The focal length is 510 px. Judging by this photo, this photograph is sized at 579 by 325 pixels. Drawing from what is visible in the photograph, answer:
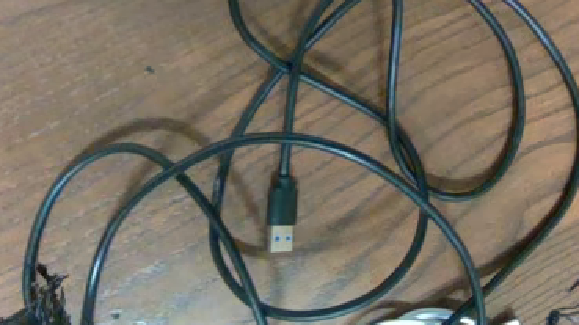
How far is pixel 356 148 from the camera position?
0.254 metres

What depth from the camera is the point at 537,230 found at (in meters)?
0.256

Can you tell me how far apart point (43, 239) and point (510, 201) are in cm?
22.9

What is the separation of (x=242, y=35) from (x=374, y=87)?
7.0cm

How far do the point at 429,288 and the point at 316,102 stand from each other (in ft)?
0.355

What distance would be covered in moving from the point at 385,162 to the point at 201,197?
0.091 m

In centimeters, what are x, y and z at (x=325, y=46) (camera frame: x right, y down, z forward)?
(1.9, -5.9, 25.4)

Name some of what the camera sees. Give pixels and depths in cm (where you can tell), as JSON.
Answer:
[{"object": "thin black rubbery cords", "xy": [291, 69]}, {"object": "silver-tipped black plug", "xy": [283, 212], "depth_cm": 24.7}]

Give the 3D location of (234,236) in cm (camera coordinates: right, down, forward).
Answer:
(-2.6, 3.5, 24.9)

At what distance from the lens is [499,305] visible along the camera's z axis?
0.835ft

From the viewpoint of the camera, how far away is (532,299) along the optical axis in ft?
0.837

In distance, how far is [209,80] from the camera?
0.250 metres

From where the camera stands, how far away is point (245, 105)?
25.1cm

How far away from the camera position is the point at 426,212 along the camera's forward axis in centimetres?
23.4

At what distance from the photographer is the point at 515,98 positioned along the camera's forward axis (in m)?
0.257
